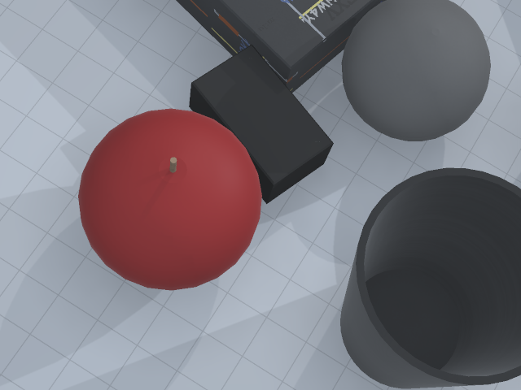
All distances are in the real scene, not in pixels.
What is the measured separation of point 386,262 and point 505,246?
0.061m

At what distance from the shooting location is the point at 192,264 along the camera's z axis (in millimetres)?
382

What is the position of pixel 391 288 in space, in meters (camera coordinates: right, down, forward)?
(0.060, 0.043, 0.439)

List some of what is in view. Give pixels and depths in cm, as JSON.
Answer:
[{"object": "cup", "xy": [438, 283], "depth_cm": 44.2}, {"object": "box", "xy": [262, 119], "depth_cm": 43.4}]

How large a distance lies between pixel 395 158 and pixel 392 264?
5.8 centimetres

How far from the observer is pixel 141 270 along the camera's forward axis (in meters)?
0.384

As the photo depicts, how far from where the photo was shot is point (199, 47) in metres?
0.474

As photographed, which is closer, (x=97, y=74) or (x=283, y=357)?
(x=283, y=357)

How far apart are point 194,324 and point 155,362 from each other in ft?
0.078

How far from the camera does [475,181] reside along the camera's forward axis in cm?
36.5

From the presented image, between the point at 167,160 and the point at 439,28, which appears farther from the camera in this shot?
the point at 439,28

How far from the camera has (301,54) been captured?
0.437 metres

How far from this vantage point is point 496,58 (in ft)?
1.610

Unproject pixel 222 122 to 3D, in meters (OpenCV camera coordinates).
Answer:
(-0.017, -0.033, 0.433)

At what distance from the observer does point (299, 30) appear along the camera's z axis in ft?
1.446

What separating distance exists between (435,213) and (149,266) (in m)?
0.117

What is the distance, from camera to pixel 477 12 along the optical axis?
49.9cm
